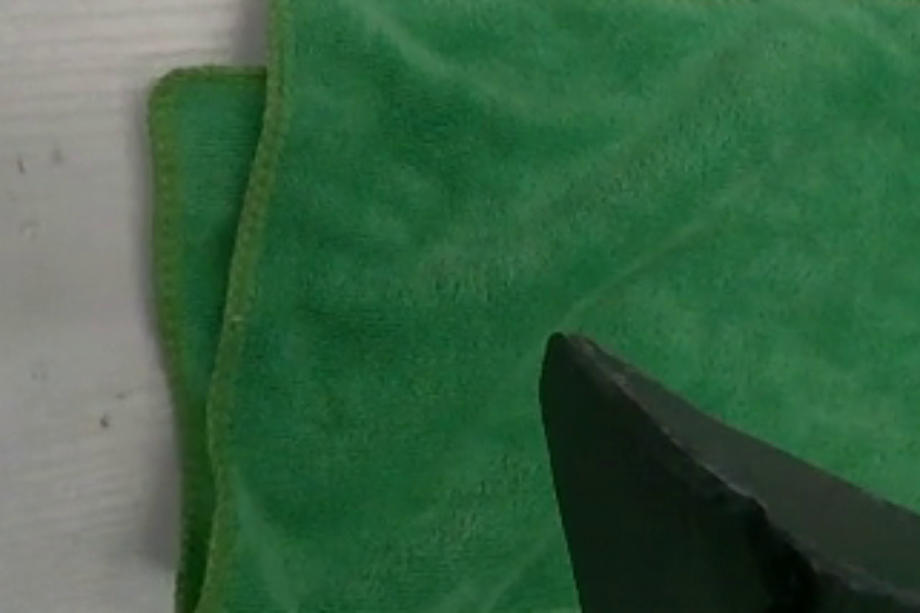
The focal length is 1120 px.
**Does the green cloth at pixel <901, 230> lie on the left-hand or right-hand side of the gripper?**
Pretty sure it's right.

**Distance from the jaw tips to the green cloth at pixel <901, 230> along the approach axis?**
9.6 centimeters ahead.

